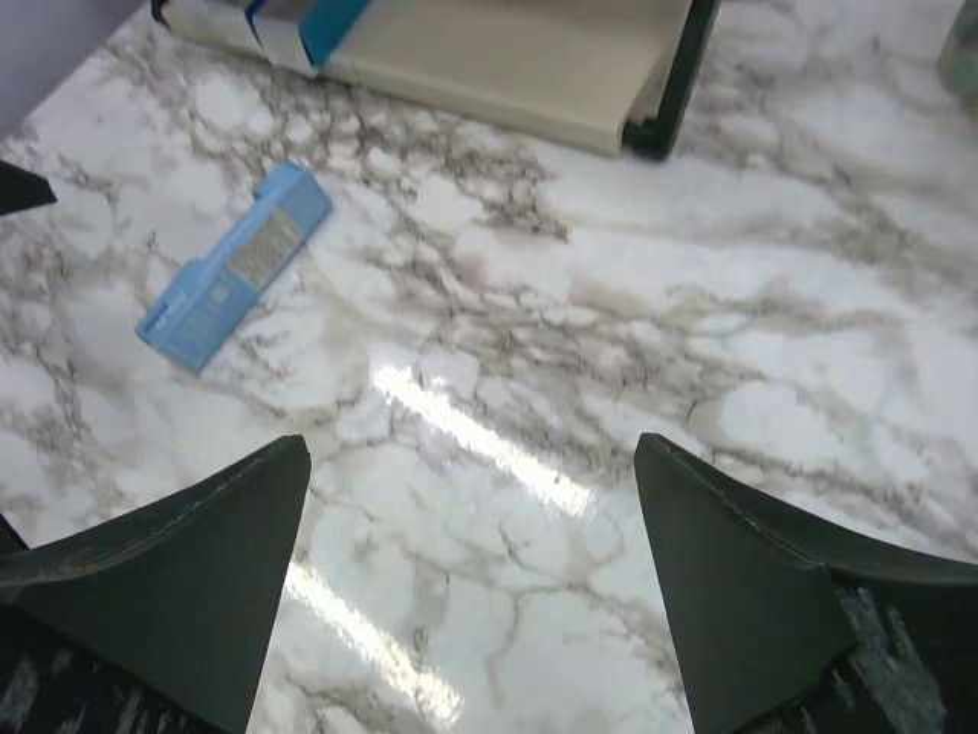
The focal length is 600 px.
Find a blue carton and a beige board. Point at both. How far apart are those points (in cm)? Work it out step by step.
Blue carton: at (216, 289), depth ~ 40.8 cm
Beige board: at (558, 69), depth ~ 43.0 cm
Offset in the image plane ~ 28.6 cm
Depth offset = 43.0 - 40.8 = 2.2 cm
Total distance = sqrt(offset in the image plane**2 + depth offset**2) = sqrt(28.6**2 + 2.2**2) = 28.7 cm
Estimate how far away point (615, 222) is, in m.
0.403
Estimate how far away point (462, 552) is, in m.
0.341
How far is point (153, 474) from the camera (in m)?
0.402
